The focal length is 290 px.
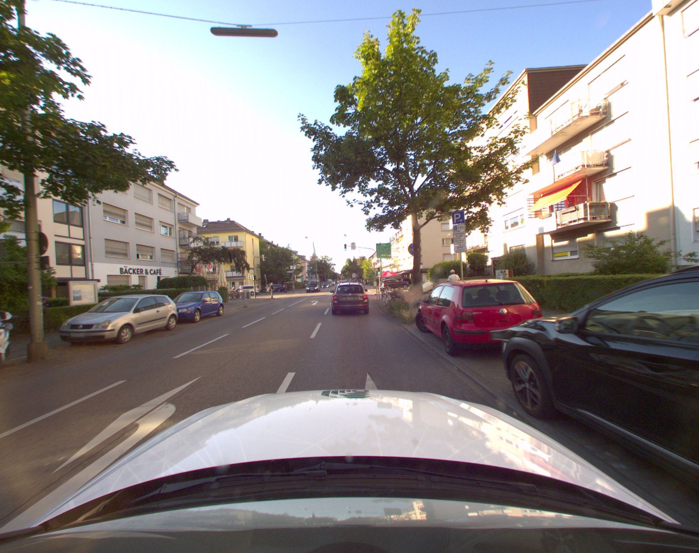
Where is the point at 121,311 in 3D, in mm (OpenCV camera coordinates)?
(-7411, 1130, 9181)

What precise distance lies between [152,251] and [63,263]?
30.7 ft

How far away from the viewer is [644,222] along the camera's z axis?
14258 millimetres

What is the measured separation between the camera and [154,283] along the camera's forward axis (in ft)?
91.2

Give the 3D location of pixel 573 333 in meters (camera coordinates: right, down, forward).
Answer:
(1.98, 0.49, 2.63)

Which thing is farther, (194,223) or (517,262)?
(194,223)

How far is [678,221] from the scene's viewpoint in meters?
12.8

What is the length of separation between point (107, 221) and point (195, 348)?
73.7 ft

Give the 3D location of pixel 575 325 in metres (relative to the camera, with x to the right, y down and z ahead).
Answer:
(2.00, 0.43, 2.64)

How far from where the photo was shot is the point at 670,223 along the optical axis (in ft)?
42.9

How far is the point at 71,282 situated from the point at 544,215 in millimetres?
25486

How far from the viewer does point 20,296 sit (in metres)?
9.45

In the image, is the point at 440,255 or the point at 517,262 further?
the point at 440,255

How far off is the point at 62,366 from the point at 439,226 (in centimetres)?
5360

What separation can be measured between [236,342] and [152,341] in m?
3.37

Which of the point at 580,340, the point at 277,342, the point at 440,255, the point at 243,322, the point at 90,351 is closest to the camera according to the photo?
the point at 580,340

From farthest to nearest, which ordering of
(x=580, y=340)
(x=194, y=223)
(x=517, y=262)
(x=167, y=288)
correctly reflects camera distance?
1. (x=194, y=223)
2. (x=167, y=288)
3. (x=517, y=262)
4. (x=580, y=340)

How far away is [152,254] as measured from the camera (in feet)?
92.0

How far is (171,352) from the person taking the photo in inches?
272

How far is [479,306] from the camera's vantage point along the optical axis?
523 cm

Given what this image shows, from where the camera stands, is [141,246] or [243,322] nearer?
[243,322]

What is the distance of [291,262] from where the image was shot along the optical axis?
196 ft

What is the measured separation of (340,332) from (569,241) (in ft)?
59.3
